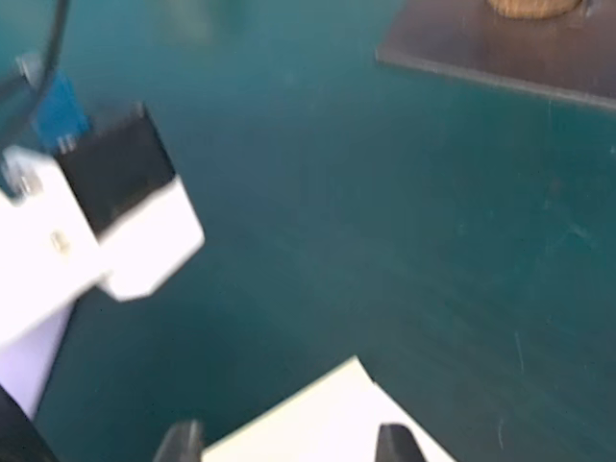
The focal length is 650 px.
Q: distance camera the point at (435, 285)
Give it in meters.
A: 0.30 meters.
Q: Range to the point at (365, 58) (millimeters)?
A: 381 millimeters.
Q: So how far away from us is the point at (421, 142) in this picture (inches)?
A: 13 inches.
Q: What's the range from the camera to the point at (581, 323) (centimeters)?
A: 28 centimeters.
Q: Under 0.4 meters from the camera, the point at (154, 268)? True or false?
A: True.
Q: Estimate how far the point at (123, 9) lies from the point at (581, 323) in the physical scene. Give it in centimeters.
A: 36 centimeters.
